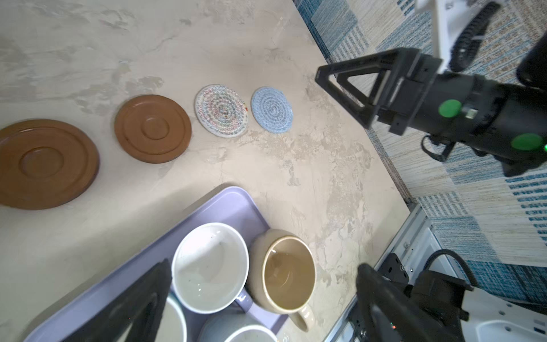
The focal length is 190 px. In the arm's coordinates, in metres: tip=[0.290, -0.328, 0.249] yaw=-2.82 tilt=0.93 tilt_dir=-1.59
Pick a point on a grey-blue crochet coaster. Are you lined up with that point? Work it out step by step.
Grey-blue crochet coaster: pixel (270, 106)
Going straight down, the gripper lands at: (197, 258)
Error right in the image: about 0.120 m
Error up in the image: about 0.288 m
Image right, in the arm's axes = (cos(yaw), sin(yaw)) = (cos(-2.82), sin(-2.82)) = (-0.949, -0.316)
Image up, in the arm's axes = (-sin(yaw), cos(yaw)) = (0.316, -0.949)
Move = error right * image right + error up * image up = 0.120 * (-0.949, -0.316) + 0.288 * (0.316, -0.949) = (-0.023, -0.311) m
Goal = tip + move = (0.290, -0.328) + (-0.023, -0.311) = (0.267, -0.639) m
Length of the move = sqrt((-0.023)^2 + (-0.311)^2) = 0.312 m
Lined up (within 0.02 m)? 0.312 >= 0.02, so no
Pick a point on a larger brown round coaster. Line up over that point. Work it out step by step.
Larger brown round coaster: pixel (48, 153)
Going straight down, the gripper lands at: (197, 258)
Error right in the image: about -0.201 m
Error up in the image: about 0.119 m
Image right, in the arm's axes = (cos(yaw), sin(yaw)) = (cos(-2.82), sin(-2.82)) = (-0.949, -0.316)
Image up, in the arm's axes = (-sin(yaw), cos(yaw)) = (0.316, -0.949)
Move = error right * image right + error up * image up = -0.201 * (-0.949, -0.316) + 0.119 * (0.316, -0.949) = (0.228, -0.049) m
Goal = tip + move = (0.290, -0.328) + (0.228, -0.049) = (0.518, -0.377) m
Length of the move = sqrt(0.228^2 + (-0.049)^2) = 0.233 m
Lined up already (within 0.02 m)? 0.233 >= 0.02, so no
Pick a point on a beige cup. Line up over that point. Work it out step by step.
Beige cup: pixel (282, 266)
Going straight down, the gripper lands at: (197, 258)
Error right in the image: about 0.125 m
Error up in the image: about -0.013 m
Image right, in the arm's axes = (cos(yaw), sin(yaw)) = (cos(-2.82), sin(-2.82)) = (-0.949, -0.316)
Image up, in the arm's axes = (-sin(yaw), cos(yaw)) = (0.316, -0.949)
Move = error right * image right + error up * image up = 0.125 * (-0.949, -0.316) + (-0.013) * (0.316, -0.949) = (-0.123, -0.027) m
Goal = tip + move = (0.290, -0.328) + (-0.123, -0.027) = (0.167, -0.355) m
Length of the move = sqrt((-0.123)^2 + (-0.027)^2) = 0.126 m
Lined up already (within 0.02 m)? 0.126 >= 0.02, so no
